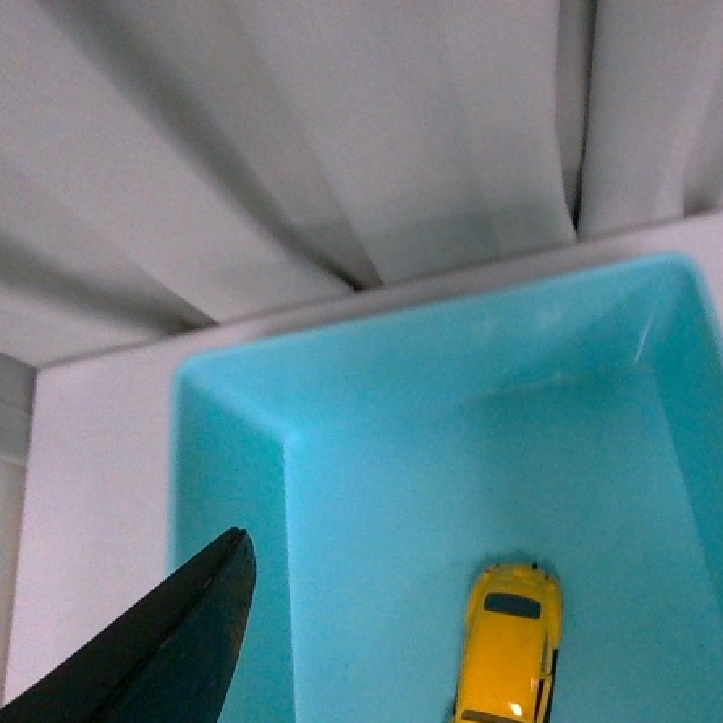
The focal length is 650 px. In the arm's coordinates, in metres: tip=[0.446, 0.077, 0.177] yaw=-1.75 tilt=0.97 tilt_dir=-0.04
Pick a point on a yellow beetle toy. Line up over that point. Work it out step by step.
Yellow beetle toy: pixel (510, 667)
Where the gripper would land: (551, 639)
Error right in the image ≈ -0.019 m
Error up in the image ≈ -0.013 m
Image right, in the arm's axes = (cos(yaw), sin(yaw)) = (cos(-1.75), sin(-1.75)) = (-0.178, -0.984)
Image up, in the arm's axes = (-sin(yaw), cos(yaw)) = (0.984, -0.178)
Move = error right * image right + error up * image up = -0.019 * (-0.178, -0.984) + (-0.013) * (0.984, -0.178) = (-0.009, 0.021) m
New position = tip + move = (0.446, 0.077) + (-0.009, 0.021) = (0.437, 0.098) m
Distance to move = sqrt((-0.009)^2 + 0.021^2) = 0.023 m
Lined up already (within 0.02 m)? 0.023 >= 0.02, so no
